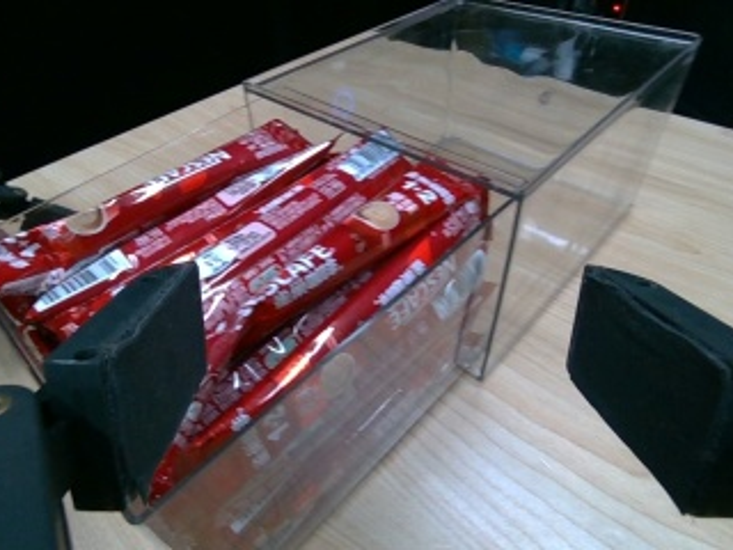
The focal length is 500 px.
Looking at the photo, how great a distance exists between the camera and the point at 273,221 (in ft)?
0.547

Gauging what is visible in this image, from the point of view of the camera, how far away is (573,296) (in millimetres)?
288

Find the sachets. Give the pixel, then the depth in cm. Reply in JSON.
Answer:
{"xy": [276, 244], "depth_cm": 16.1}

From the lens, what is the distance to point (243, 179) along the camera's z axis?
8.17 inches

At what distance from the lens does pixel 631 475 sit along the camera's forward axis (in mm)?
212

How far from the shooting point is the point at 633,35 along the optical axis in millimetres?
285

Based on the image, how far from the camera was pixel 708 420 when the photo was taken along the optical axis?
69 millimetres

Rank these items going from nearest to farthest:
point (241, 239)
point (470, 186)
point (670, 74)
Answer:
point (241, 239)
point (470, 186)
point (670, 74)

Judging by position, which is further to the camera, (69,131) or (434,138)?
(69,131)

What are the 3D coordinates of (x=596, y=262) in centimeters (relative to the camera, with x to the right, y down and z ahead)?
(13.9, -0.8, 30.7)

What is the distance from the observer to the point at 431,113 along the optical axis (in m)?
0.385

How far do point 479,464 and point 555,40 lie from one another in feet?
0.849

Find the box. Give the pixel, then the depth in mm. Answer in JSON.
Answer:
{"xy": [550, 138], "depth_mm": 354}

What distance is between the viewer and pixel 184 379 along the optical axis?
0.086 meters

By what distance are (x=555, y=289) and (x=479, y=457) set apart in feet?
0.349

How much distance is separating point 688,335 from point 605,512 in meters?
0.162

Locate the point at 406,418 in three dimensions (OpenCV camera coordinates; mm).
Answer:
(17, 61, 211)

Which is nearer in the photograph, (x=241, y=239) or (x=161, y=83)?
(x=241, y=239)

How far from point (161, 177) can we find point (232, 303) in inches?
3.09
